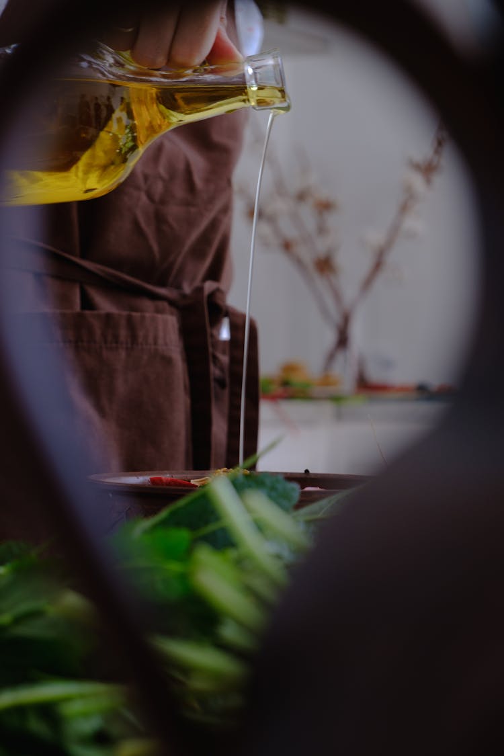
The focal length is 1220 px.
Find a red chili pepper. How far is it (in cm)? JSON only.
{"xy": [171, 482], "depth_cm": 71.6}
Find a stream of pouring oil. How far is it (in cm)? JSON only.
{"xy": [250, 267], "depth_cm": 79.6}
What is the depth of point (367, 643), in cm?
59.2
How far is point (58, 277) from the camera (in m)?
0.967
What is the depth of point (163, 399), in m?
0.968
